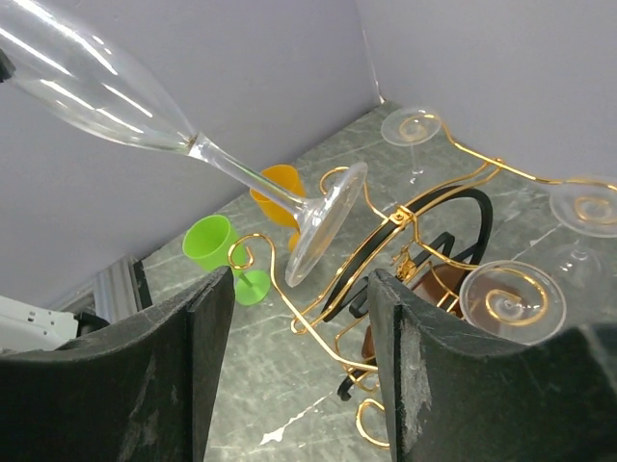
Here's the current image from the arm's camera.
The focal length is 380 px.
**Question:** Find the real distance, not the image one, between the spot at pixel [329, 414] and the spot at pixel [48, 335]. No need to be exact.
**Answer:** 41 cm

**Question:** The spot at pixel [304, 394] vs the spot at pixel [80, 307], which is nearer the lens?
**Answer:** the spot at pixel [304, 394]

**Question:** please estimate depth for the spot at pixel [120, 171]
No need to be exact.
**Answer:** 77 cm

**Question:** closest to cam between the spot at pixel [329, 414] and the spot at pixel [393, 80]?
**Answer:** the spot at pixel [329, 414]

